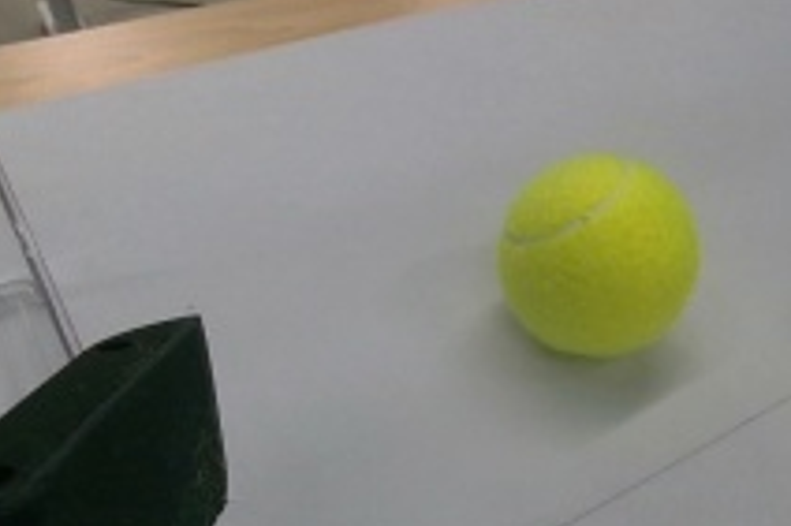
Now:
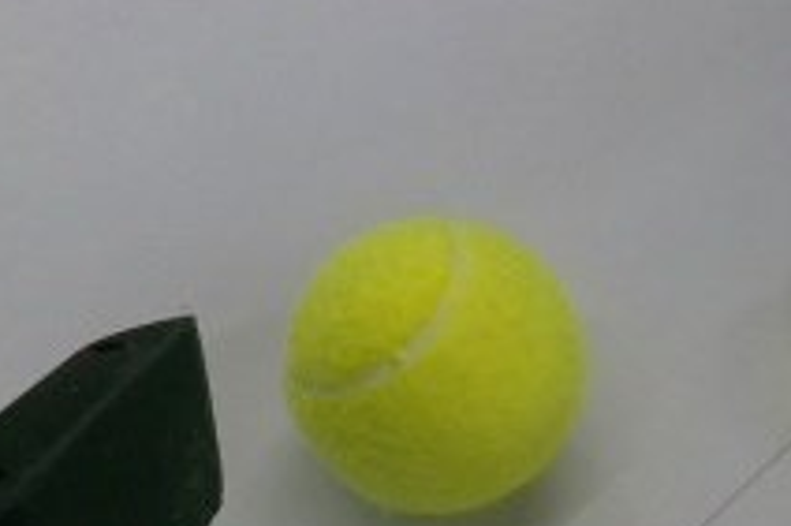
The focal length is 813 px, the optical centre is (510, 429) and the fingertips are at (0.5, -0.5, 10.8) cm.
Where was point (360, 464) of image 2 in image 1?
[552, 290]
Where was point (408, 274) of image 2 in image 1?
[596, 173]
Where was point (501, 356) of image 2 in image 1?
[652, 224]
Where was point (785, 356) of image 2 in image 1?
out of view
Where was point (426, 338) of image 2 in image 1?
[606, 207]
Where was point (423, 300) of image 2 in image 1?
[605, 187]
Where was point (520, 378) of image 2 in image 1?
[662, 242]
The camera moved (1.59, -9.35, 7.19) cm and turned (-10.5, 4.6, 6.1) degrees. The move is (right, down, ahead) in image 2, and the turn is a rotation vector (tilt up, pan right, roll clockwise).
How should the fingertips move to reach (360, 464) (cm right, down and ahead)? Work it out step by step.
In image 1: (552, 290)
Lens distortion: small
With the camera's turn undone = (552, 290) rotated by (10.5, -4.6, -6.1) degrees = (463, 130)
Disparity in y = 130 - 464 = -334 px
Pixels from centre = 130 - 429 = -299 px
Depth = (focal length * move down - pixels from centre * move ahead) / disparity = (813 * (-9.35) - (-299) * 7.19) / (-334) = (-7601.55 - (-2149.81)) / (-334) = -5451.74 / (-334) = 16.3 cm
Right of the camera = (x - centre x) * depth / focal length = (360 - 510) * 16.3 / 813 = -3.0 cm
Down from the camera = (y - centre y) * depth / focal length = (464 - 429) * 16.3 / 813 = 0.7 cm
From the fingertips = (right, down, depth) - fingertips = (-3.0, 0.7, 16.3) - (0.5, -0.5, 10.8) = (-3.5, 1.2, 5.5) cm
Is that point where the fingertips would close? no
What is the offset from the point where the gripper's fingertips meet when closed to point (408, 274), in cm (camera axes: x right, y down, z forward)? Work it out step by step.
In image 1: (596, 173)
Lens distortion: small
With the camera's turn undone = (596, 173) rotated by (10.5, -4.6, -6.1) degrees = (497, -6)
Disparity in y = -6 - 274 = -280 px
Pixels from centre = -6 - 429 = -435 px
Depth = (focal length * move down - pixels from centre * move ahead) / disparity = (813 * (-9.35) - (-435) * 7.19) / (-280) = (-7601.55 - (-3127.65)) / (-280) = -4473.9 / (-280) = 16.0 cm
Right of the camera = (x - centre x) * depth / focal length = (408 - 510) * 16.0 / 813 = -2.0 cm
Down from the camera = (y - centre y) * depth / focal length = (274 - 429) * 16.0 / 813 = -3.1 cm
From the fingertips = (right, down, depth) - fingertips = (-2.0, -3.1, 16.0) - (0.5, -0.5, 10.8) = (-2.5, -2.6, 5.2) cm
Is that point where the fingertips would close? no
